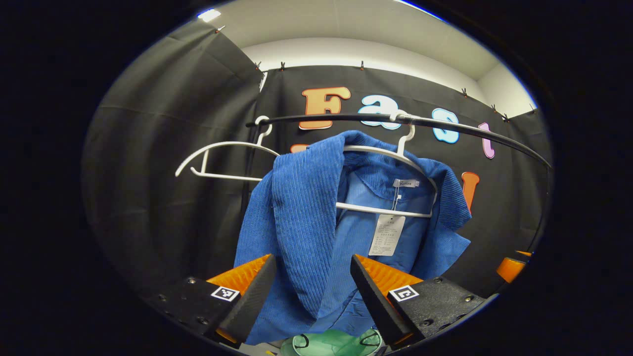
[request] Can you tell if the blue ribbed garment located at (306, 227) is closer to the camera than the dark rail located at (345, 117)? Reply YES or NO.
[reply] YES.
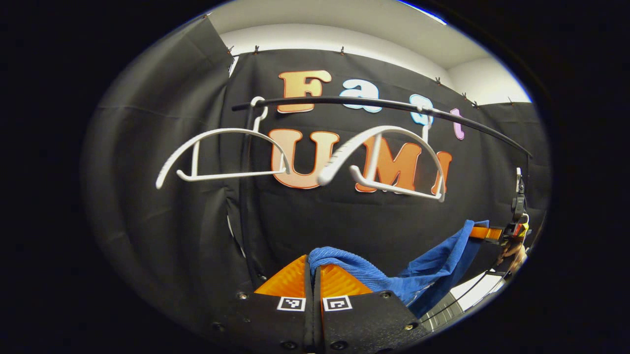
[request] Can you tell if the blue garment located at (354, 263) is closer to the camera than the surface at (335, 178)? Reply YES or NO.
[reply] YES.
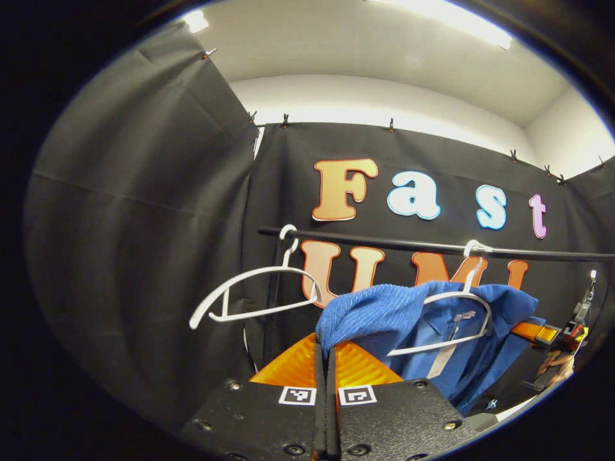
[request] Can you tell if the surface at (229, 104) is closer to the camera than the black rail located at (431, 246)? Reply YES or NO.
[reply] NO.
